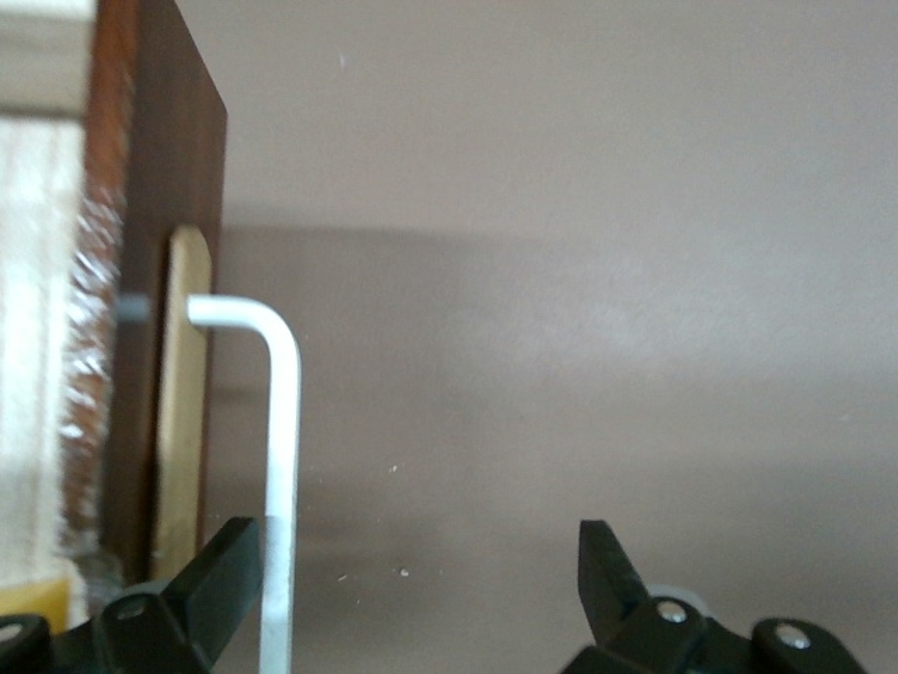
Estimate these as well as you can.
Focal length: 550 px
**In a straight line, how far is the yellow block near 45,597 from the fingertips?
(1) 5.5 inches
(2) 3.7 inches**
(2)

